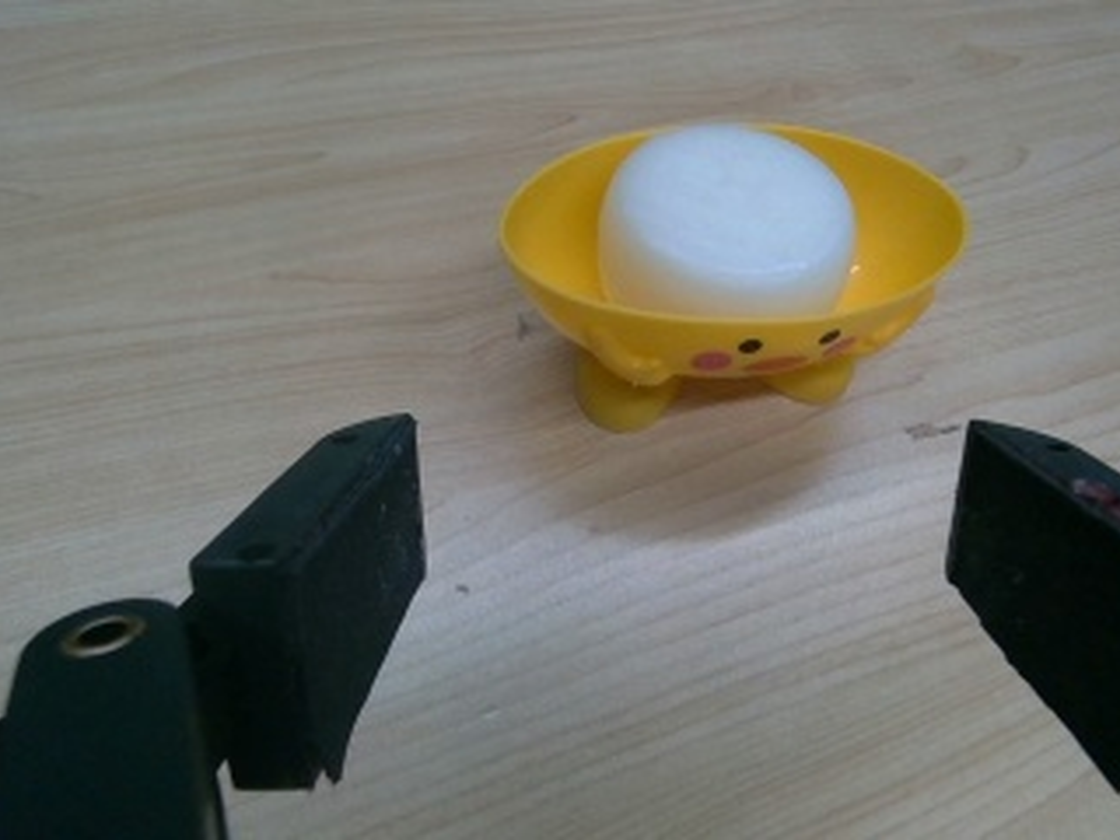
What does the puck measure across?
Answer:
The breadth of the puck is about 2.5 inches.
How much distance lies between the bowl at (904,246) and the puck at (726,215), point to point?
Answer:
As the crow flies, the bowl to the puck is 2.6 inches.
What's the depth of the bowl in this frame?
Answer:
From the viewpoint of this photo, the bowl is 8.6 inches away.
